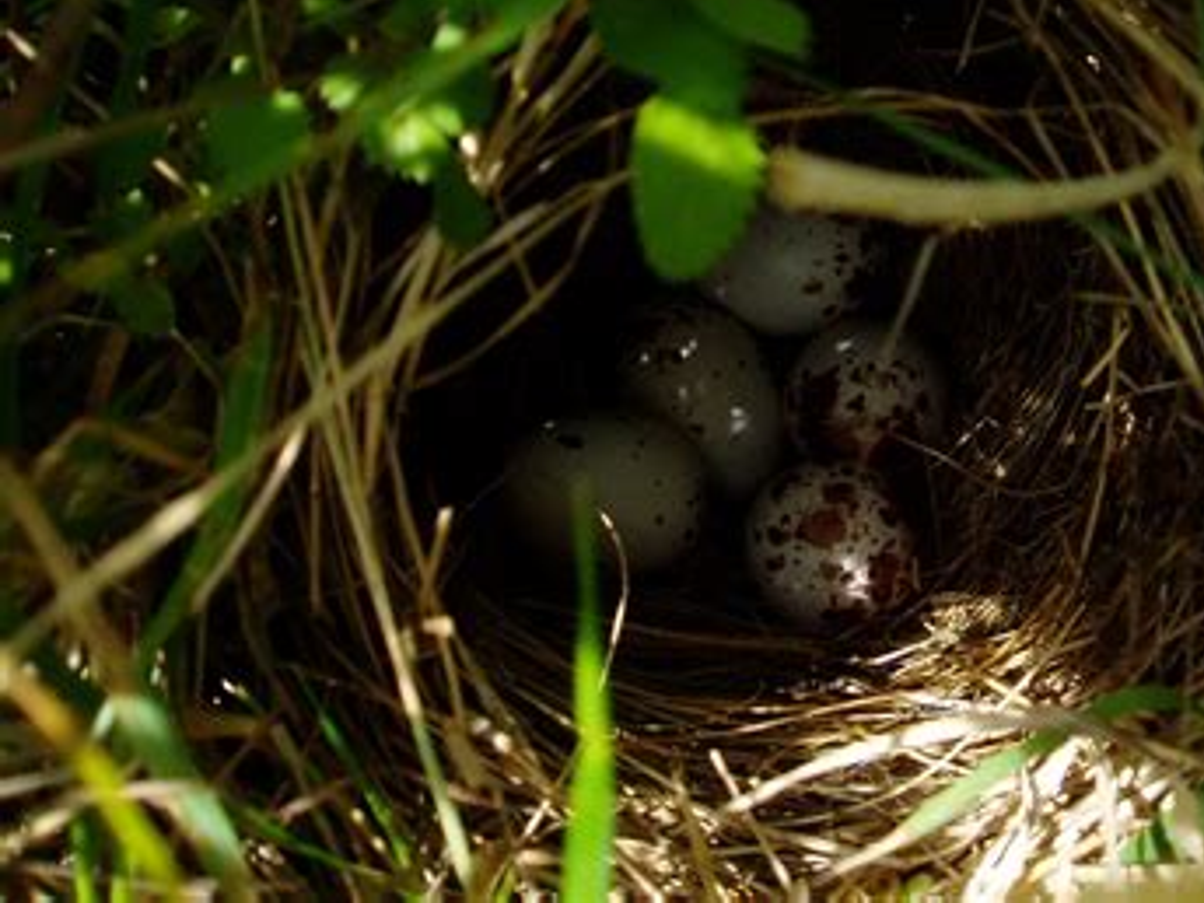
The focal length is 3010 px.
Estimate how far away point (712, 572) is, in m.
0.346
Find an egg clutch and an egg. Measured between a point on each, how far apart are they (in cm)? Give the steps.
Egg clutch: at (754, 428), depth ≈ 34.9 cm
Egg: at (614, 481), depth ≈ 32.5 cm
Difference across the image ≈ 1.5 cm
Depth difference = 34.9 − 32.5 = 2.4 cm
Total distance = √(difference across the image² + depth difference²) = √(1.5² + 2.4²) = 2.8 cm
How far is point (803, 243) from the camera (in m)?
0.343
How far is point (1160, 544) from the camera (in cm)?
29.8
